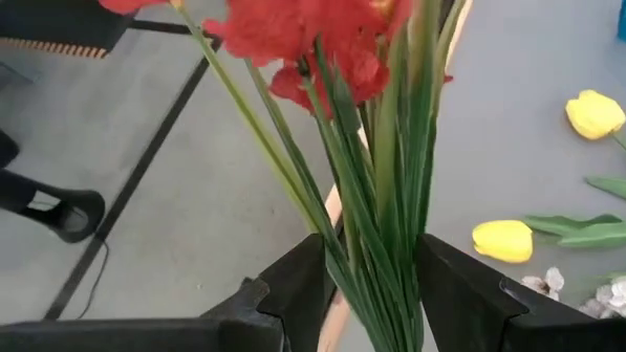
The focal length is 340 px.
Question: If this photo were placed immediately to the left of another photo, would the broad green leaf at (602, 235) be closer to the join than to this photo's outer edge?
Options: yes | no
Answer: yes

Question: After a pan to centre the broad green leaf that goes twice as far as needed, on which side of centre does the broad green leaf end up, left or right?
Options: right | left
Answer: left

